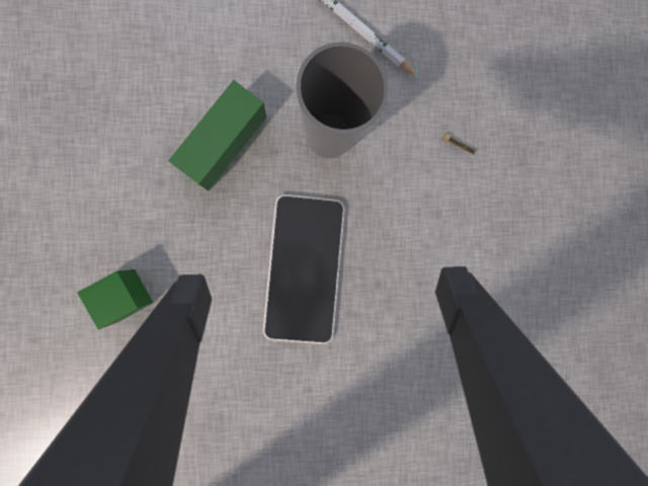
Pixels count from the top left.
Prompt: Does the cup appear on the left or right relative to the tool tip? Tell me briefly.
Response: Right.

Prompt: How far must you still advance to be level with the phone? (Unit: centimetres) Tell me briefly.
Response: Around 18.4 cm forward.

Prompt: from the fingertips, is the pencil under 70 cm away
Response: yes

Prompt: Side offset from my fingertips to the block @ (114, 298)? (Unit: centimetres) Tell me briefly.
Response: For the block @ (114, 298): 17.6 cm left.

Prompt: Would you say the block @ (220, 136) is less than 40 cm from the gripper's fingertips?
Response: yes

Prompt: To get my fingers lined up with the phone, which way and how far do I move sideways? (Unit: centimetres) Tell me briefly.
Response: For the phone: 1.5 cm left.

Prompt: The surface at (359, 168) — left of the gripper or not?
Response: no

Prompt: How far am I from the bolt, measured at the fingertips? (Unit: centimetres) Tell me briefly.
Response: Around 33.1 cm to the bolt.

